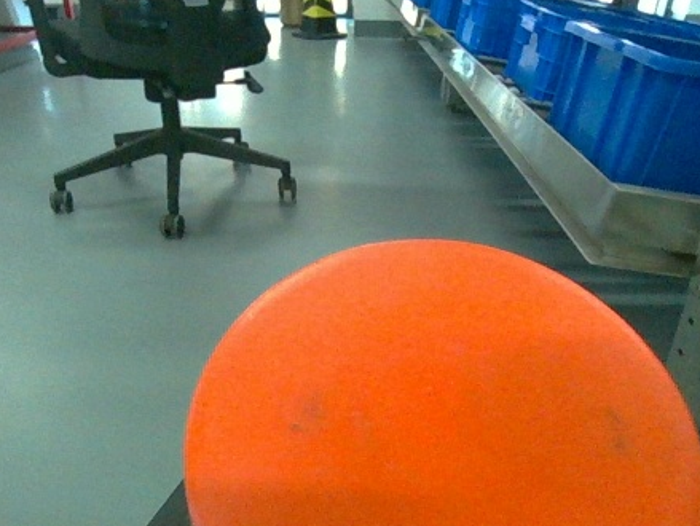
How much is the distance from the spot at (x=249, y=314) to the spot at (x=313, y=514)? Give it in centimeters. 2.2 cm.
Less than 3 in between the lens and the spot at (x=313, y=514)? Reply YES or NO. YES.
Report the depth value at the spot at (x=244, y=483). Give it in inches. 2.4 in.
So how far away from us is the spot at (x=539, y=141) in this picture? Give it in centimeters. 106.6 cm.
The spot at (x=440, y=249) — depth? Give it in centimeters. 6.8 cm.
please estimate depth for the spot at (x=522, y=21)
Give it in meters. 1.413 m.
